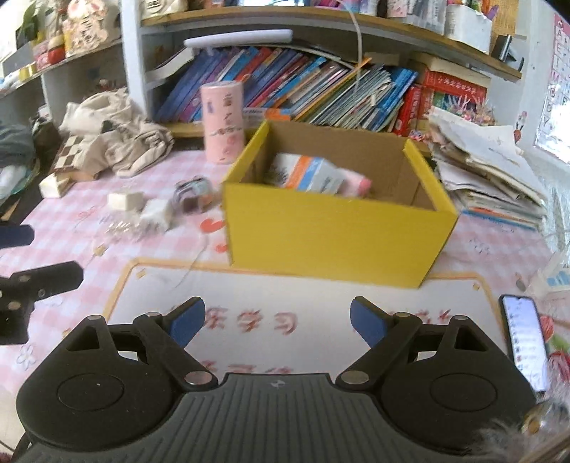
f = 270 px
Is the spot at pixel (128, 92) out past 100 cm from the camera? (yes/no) No.
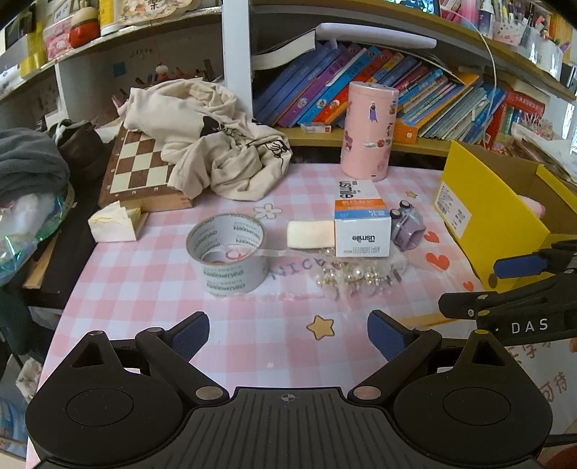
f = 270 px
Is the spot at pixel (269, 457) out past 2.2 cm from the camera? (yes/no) Yes.
